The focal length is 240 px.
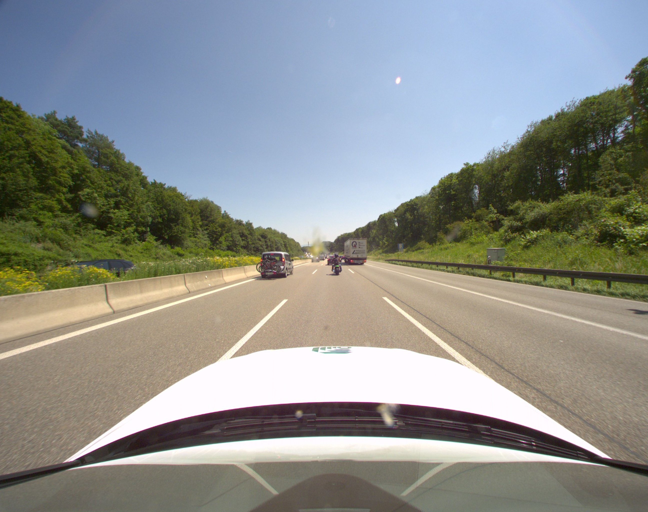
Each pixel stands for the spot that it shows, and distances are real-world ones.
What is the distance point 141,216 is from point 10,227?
25.2 meters

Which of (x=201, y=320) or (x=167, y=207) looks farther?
(x=167, y=207)

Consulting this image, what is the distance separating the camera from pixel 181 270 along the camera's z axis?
1087 centimetres

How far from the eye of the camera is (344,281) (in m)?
14.1

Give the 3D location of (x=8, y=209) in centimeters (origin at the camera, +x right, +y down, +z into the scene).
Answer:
(-3430, -474, 2595)

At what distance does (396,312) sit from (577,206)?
1976cm

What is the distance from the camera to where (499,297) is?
8259 millimetres

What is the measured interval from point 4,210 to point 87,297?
3500 cm

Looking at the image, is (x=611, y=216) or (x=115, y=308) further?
(x=611, y=216)

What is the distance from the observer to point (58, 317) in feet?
17.7

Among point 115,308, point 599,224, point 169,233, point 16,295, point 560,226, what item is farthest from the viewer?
point 169,233

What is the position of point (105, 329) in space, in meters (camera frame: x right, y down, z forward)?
(-4.79, 1.58, 5.20)

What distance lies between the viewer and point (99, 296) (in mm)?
6415

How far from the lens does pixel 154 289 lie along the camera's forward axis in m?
8.41

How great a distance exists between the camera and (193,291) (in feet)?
34.4

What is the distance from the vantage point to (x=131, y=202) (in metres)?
44.8

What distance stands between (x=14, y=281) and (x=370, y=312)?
25.9 ft

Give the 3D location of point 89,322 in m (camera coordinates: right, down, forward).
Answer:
(-5.68, 1.60, 5.75)

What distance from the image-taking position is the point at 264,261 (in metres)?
15.6

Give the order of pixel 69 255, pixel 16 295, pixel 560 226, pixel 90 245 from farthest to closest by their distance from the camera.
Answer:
pixel 90 245 → pixel 69 255 → pixel 560 226 → pixel 16 295

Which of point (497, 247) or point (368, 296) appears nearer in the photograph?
point (368, 296)

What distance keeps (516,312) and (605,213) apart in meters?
14.7

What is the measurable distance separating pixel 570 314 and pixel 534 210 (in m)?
20.9
